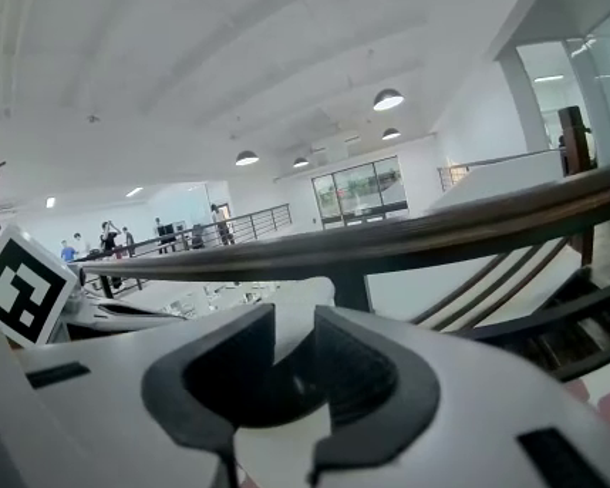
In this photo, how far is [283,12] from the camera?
177.7 centimetres

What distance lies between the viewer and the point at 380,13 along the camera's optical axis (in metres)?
1.906

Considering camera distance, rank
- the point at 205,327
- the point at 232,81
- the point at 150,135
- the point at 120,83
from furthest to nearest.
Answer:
1. the point at 150,135
2. the point at 232,81
3. the point at 120,83
4. the point at 205,327

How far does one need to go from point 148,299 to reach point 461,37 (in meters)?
6.483

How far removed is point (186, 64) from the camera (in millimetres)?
2265

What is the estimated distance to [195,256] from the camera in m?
0.491

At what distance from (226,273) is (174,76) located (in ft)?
12.556

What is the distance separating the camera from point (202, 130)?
13.843 feet

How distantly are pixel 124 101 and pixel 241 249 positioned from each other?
432.4 centimetres

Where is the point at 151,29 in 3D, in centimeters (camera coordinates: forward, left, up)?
(143.8, 193.7, 258.1)

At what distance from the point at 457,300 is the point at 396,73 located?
4.390 meters

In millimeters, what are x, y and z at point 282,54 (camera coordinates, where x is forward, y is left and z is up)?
(2591, 341, 3004)

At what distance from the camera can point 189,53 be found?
2077 millimetres

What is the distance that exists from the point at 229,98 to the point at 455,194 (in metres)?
4.133

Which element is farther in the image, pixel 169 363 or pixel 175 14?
pixel 175 14

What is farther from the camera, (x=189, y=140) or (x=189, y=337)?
(x=189, y=140)

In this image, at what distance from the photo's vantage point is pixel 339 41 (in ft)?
8.092

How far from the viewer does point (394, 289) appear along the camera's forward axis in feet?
6.353

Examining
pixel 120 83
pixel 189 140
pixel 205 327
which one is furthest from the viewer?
pixel 189 140

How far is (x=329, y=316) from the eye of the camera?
0.096m

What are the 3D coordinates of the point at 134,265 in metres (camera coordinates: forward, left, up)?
(0.663, 0.618, -0.103)

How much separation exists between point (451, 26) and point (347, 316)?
3740 mm

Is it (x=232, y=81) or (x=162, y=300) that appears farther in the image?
(x=162, y=300)
